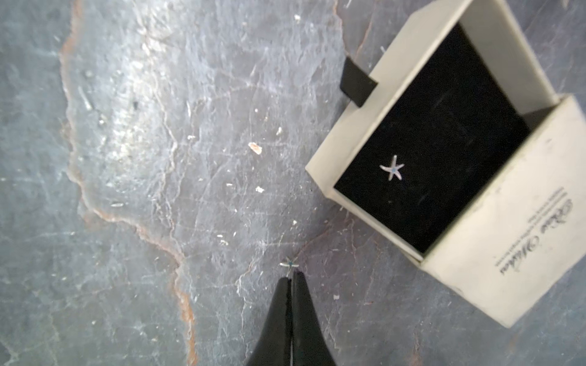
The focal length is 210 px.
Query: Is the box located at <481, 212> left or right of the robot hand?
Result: Right
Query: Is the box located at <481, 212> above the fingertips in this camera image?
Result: Yes
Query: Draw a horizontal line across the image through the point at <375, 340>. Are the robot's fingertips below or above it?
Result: Above
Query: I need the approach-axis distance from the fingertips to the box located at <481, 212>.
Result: 0.005 m
